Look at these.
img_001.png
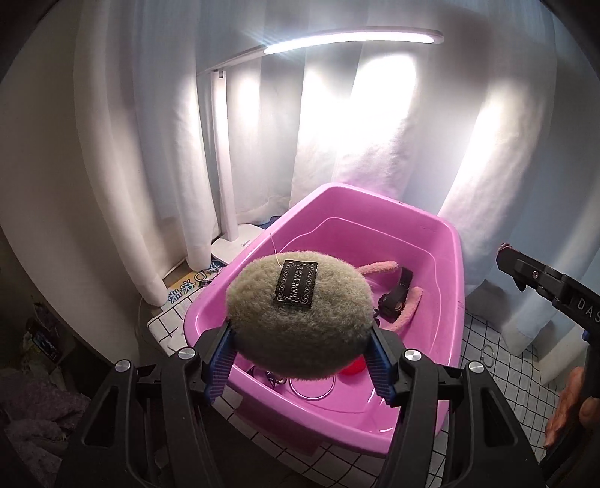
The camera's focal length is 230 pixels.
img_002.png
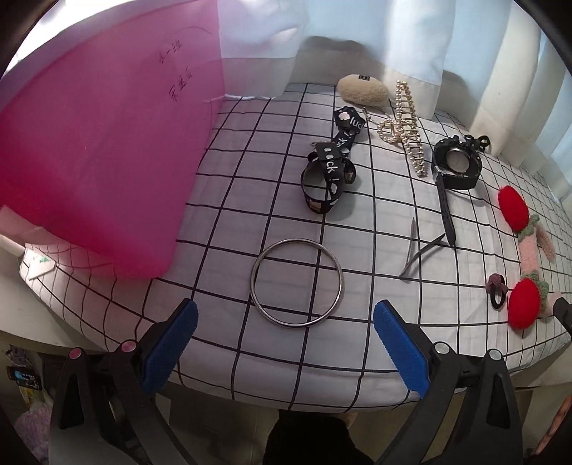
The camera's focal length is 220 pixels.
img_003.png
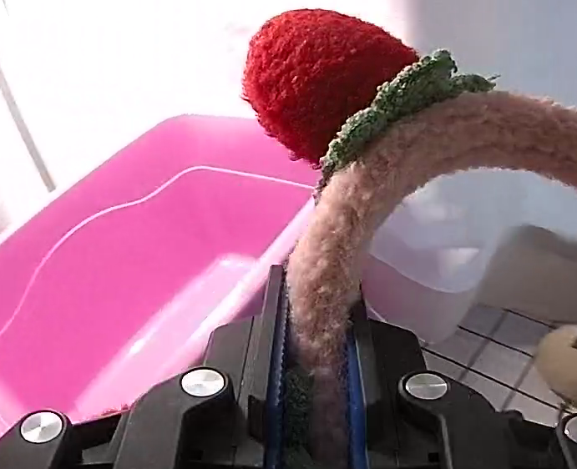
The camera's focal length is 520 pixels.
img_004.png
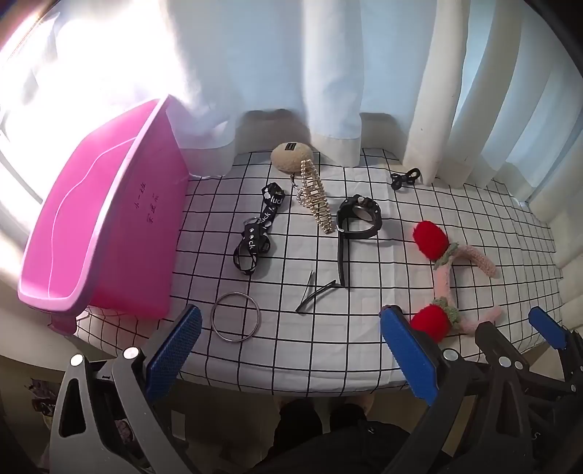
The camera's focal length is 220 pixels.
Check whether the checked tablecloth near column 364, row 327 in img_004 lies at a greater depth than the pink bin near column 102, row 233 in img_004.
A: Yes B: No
A: Yes
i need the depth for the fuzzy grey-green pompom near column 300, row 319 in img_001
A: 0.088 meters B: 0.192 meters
A: 0.088 meters
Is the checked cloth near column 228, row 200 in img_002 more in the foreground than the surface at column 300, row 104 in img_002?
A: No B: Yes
B: Yes
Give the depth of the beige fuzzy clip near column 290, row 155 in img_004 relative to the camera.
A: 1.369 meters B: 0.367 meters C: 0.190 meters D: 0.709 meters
B: 0.367 meters
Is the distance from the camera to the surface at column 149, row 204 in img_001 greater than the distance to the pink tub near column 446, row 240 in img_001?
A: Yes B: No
A: Yes
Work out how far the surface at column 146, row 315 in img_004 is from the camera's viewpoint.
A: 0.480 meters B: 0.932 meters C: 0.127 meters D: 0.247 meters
D: 0.247 meters
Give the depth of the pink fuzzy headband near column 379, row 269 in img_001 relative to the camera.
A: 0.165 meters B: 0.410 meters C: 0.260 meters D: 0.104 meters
B: 0.410 meters
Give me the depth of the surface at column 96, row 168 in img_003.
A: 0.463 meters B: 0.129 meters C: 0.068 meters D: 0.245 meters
A: 0.463 meters
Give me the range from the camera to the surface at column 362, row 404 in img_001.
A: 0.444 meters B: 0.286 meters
B: 0.286 meters
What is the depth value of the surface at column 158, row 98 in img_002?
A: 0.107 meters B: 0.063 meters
A: 0.107 meters
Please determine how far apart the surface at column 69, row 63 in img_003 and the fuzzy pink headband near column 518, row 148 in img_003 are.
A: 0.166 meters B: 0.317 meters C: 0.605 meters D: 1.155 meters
C: 0.605 meters
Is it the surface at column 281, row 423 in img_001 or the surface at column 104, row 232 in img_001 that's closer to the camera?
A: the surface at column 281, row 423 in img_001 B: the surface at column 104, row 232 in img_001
A: the surface at column 281, row 423 in img_001
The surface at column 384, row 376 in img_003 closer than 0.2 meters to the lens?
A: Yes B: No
A: Yes
